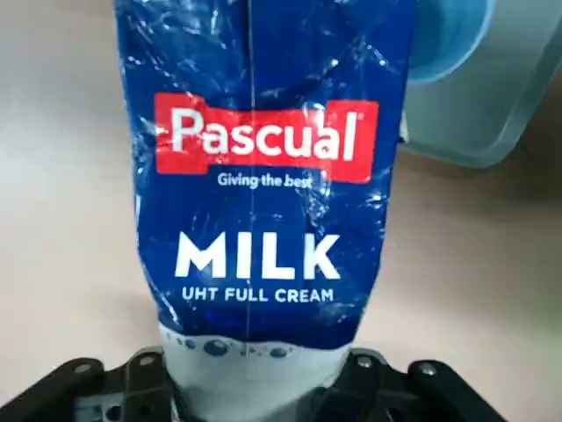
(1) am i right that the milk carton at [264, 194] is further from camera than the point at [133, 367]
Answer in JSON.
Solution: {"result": false}
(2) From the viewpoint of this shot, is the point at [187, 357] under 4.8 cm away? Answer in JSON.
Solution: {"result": false}
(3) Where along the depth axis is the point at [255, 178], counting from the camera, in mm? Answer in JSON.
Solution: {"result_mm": 70}
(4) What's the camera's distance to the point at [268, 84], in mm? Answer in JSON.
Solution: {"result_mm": 65}
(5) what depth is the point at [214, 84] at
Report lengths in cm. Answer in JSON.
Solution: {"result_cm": 6}
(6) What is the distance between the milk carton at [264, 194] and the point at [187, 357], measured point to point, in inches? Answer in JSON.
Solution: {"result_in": 2}
